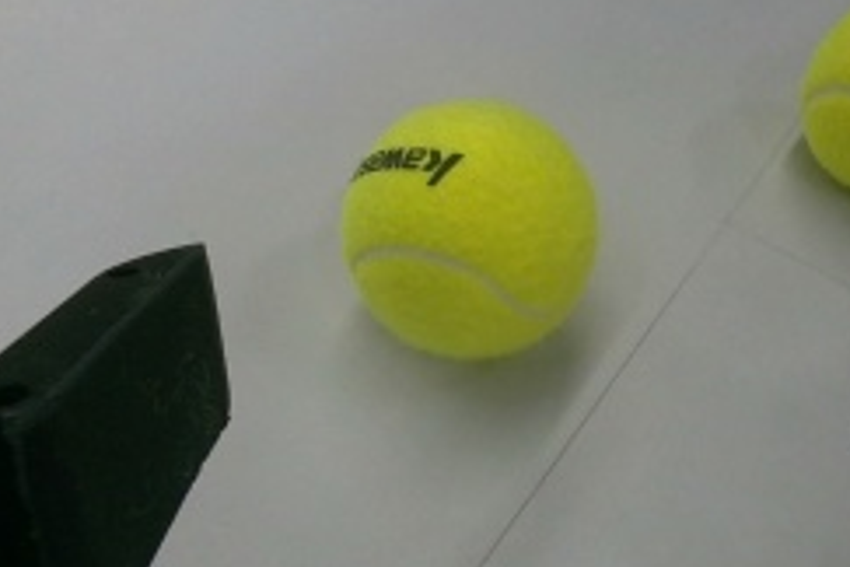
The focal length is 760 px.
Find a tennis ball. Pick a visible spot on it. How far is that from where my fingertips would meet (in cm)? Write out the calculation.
Where the fingertips would meet: pixel (529, 317), depth ≈ 10.8 cm
Tennis ball: pixel (466, 201), depth ≈ 16.9 cm
Ahead = object depth - fingertip depth = 16.9 - 10.8 = 6.1 cm
Right of the fingertips ≈ -1.1 cm
Down from the fingertips ≈ -2.9 cm
Total distance = sqrt(ahead^2 + right^2 + down^2) = sqrt(6.1^2 + (-1.1)^2 + (-2.9)^2) = 6.8 cm
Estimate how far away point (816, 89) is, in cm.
24.3
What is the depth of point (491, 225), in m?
0.17
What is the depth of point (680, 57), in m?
0.31
